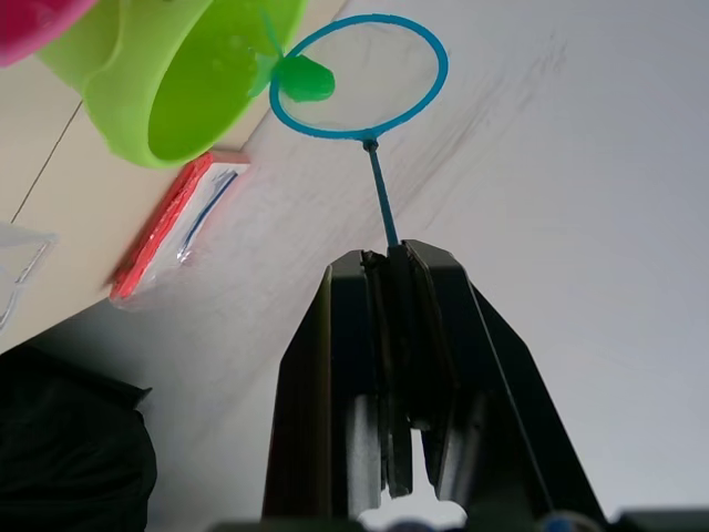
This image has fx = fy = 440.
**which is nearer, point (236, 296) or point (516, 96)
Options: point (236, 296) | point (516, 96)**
point (516, 96)

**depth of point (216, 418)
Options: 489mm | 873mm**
873mm

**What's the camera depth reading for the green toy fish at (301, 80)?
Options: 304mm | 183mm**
183mm

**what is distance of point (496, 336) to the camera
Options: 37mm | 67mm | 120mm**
67mm

